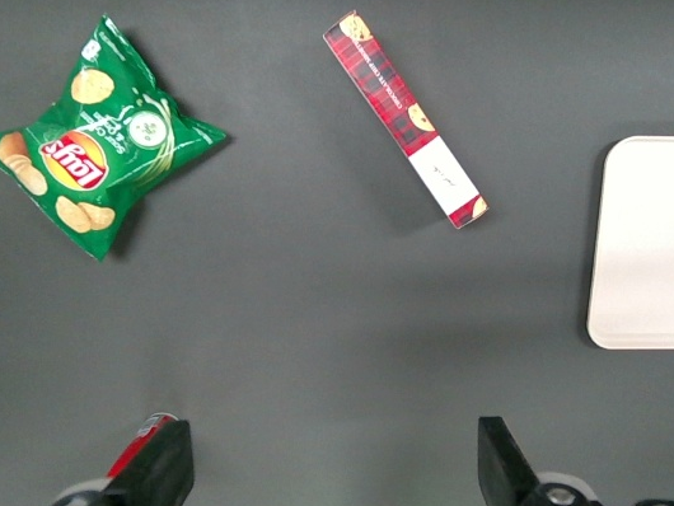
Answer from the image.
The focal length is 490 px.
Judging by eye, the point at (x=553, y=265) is 577 millimeters from the camera.
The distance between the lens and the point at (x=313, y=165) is 566 millimeters.
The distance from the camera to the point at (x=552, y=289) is 584 millimeters.
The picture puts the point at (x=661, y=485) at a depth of 639 millimeters.
